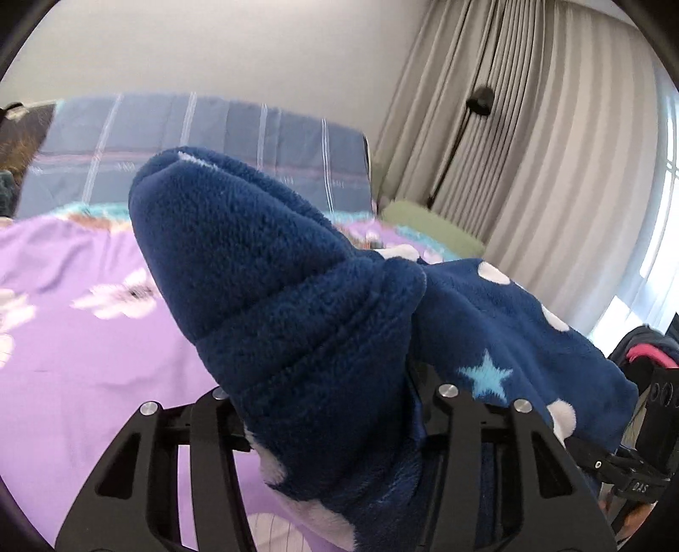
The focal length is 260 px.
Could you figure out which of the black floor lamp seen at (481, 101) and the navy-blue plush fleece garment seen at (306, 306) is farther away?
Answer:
black floor lamp
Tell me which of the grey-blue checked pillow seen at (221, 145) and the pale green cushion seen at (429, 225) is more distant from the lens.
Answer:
pale green cushion
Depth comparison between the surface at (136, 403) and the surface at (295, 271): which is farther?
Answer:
surface at (136, 403)
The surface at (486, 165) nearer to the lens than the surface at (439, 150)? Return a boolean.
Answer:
True
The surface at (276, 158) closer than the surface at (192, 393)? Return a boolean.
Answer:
False
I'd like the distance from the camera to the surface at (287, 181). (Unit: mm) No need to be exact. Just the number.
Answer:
963
